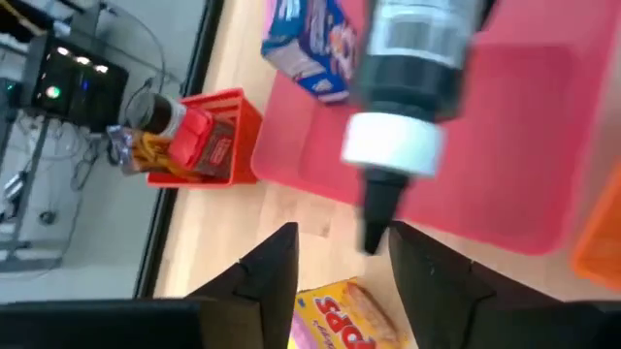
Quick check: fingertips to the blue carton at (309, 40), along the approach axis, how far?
6.9in
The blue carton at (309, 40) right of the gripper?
no
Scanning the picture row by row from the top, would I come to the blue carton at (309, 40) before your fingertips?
yes
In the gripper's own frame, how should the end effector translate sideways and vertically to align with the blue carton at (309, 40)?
left: 0.6in and up: 2.9in
